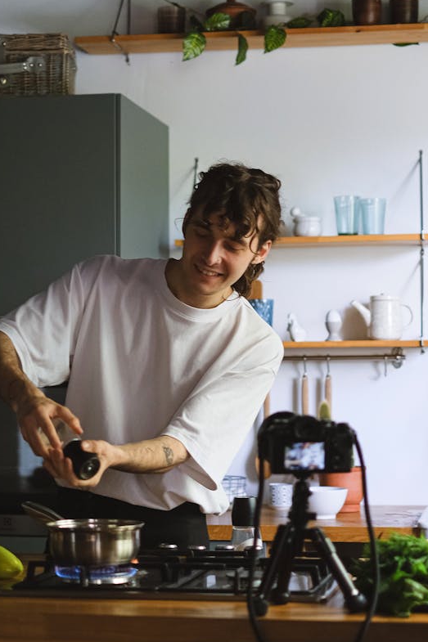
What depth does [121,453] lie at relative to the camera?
1842 millimetres

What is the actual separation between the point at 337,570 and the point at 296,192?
2427 mm

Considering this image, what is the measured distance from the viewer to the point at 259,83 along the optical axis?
383 centimetres

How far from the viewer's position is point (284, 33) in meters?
3.65

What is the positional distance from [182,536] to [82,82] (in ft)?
7.17

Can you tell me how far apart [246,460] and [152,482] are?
1.62 m

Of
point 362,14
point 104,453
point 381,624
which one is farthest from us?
point 362,14

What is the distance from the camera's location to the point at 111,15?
3.94 metres

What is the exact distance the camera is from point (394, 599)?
150 cm

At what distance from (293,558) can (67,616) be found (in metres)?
0.34

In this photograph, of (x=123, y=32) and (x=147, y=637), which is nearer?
(x=147, y=637)

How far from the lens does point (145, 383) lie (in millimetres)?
2283

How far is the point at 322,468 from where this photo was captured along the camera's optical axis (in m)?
1.50

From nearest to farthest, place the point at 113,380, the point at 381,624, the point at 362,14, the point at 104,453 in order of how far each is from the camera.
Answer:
1. the point at 381,624
2. the point at 104,453
3. the point at 113,380
4. the point at 362,14

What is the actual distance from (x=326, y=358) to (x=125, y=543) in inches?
86.8

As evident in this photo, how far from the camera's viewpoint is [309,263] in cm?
380

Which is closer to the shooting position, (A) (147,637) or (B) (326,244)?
(A) (147,637)

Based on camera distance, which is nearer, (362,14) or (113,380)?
(113,380)

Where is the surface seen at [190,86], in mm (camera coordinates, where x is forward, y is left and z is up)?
(3871, 85, 844)

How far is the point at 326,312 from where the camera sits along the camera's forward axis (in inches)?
149

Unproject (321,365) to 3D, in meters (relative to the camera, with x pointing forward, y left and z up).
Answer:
(3.80, -0.38, -0.16)

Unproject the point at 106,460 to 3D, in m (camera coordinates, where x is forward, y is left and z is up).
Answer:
(1.76, 0.18, -0.23)

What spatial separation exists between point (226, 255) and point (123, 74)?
1.94 m
